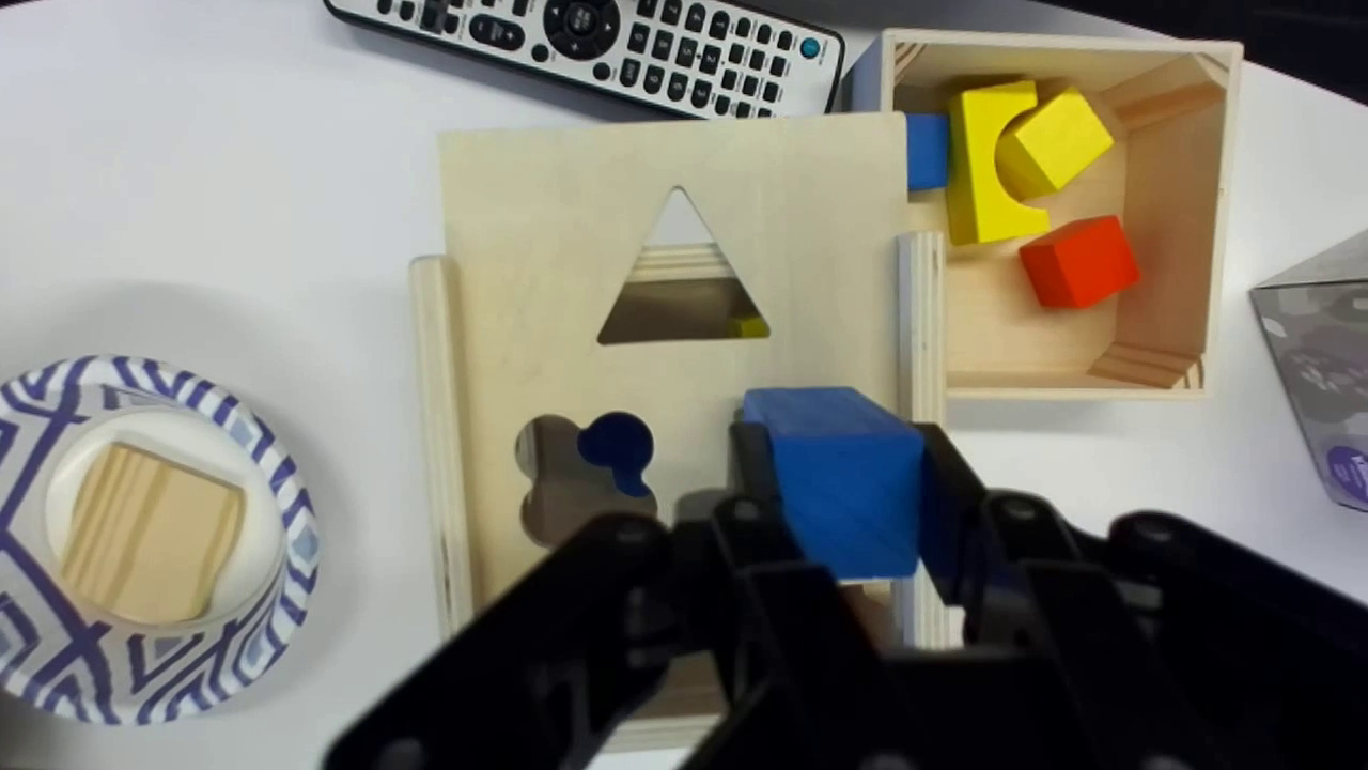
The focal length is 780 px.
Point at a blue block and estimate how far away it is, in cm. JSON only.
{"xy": [928, 126], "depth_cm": 31.6}
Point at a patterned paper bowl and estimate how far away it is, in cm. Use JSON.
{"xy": [107, 670], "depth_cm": 32.9}
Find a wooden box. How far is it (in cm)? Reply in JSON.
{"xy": [1123, 349], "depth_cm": 33.7}
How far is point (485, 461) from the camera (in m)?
0.214
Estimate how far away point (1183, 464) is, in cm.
35.7
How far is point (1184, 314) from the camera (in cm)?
30.1
